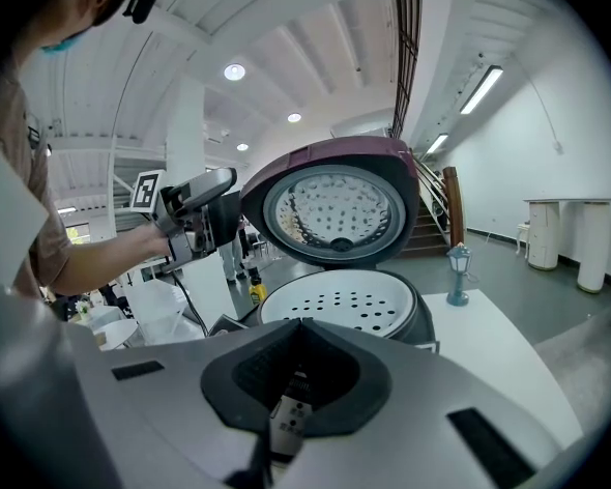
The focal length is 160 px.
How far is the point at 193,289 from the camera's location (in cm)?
103.4

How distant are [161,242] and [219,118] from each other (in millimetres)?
7139

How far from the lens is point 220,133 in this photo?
5.19m

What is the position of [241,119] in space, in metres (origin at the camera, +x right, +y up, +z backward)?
(-2.611, 5.123, -5.149)

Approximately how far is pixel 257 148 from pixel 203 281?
8265 millimetres

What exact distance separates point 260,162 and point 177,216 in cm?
877.0

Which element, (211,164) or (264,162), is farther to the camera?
(264,162)

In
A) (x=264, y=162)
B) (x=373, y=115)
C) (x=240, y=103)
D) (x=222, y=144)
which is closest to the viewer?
(x=240, y=103)

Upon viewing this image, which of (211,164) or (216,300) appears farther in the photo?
(211,164)

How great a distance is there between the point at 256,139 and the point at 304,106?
2.83 m

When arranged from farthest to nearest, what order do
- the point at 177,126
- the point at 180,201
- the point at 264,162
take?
1. the point at 264,162
2. the point at 177,126
3. the point at 180,201

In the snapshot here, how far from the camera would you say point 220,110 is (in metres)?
4.20

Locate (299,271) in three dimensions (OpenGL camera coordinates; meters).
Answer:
(-0.103, -0.495, -2.789)

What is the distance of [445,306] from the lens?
38.3 centimetres

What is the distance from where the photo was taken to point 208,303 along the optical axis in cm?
109.4

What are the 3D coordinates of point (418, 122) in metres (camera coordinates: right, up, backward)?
(2.102, 2.253, -2.075)

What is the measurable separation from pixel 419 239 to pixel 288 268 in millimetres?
2489

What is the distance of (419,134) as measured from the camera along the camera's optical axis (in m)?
2.48

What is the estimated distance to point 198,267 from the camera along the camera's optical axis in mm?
1048

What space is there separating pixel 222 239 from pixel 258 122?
791.0 cm

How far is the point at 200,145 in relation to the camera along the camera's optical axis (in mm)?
1029

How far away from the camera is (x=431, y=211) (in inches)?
98.01
